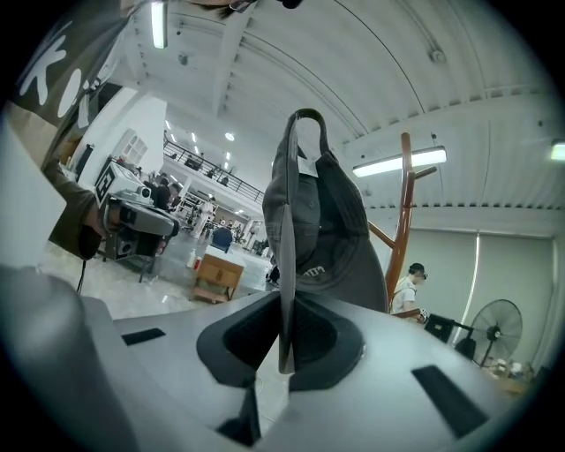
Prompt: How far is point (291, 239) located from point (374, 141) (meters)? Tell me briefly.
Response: The direct distance between point (291, 239) and point (374, 141) works out to 1.917m.

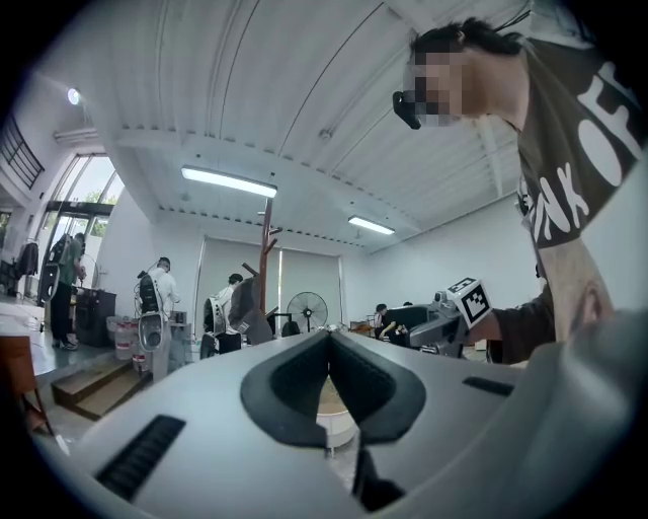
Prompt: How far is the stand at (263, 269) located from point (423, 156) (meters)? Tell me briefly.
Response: The direct distance between the stand at (263, 269) and point (423, 156) works out to 2.334m.

